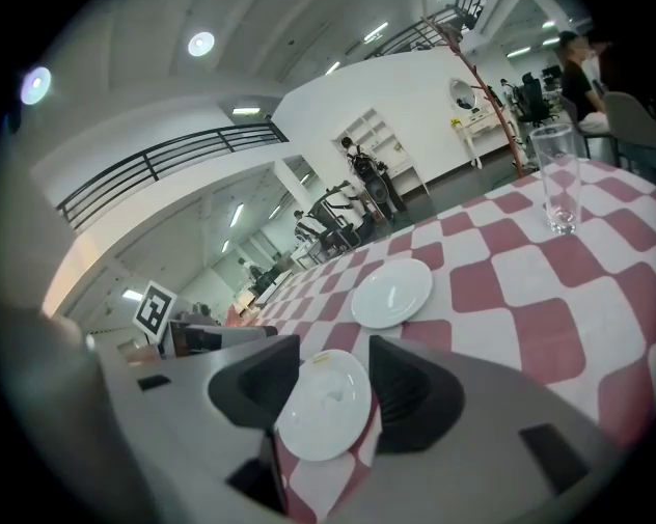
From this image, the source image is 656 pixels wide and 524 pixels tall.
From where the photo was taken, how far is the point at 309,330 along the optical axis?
340mm

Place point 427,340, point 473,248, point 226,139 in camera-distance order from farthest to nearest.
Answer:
point 226,139, point 473,248, point 427,340

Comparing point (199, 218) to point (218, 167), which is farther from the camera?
point (199, 218)

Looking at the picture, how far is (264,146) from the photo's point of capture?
2792mm

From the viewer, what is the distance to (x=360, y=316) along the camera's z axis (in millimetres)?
258

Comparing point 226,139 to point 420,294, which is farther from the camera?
point 226,139

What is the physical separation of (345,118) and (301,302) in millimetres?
3713

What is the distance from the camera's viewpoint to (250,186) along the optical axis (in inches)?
142.71

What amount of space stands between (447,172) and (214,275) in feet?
23.977

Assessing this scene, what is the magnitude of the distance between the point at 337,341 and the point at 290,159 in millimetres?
4179

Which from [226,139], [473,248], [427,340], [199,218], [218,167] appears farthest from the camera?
[199,218]

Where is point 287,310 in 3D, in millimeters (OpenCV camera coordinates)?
(-140, 167, 516)

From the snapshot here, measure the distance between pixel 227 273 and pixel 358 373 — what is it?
6279 mm

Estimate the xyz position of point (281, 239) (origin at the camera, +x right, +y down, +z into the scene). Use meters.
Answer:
(-1.806, -0.889, 5.966)

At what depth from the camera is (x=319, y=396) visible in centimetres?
18.1

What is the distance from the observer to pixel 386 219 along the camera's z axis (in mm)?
2863

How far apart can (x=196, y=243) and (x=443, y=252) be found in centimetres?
518.6

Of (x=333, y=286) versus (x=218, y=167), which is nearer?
(x=333, y=286)

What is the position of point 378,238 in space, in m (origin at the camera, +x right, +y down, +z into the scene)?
(0.821, -0.390, 2.464)

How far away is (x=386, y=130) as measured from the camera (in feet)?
7.717

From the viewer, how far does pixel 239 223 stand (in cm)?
497.2

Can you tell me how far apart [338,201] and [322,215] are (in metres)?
0.379

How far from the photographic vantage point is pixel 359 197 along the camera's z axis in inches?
123.30
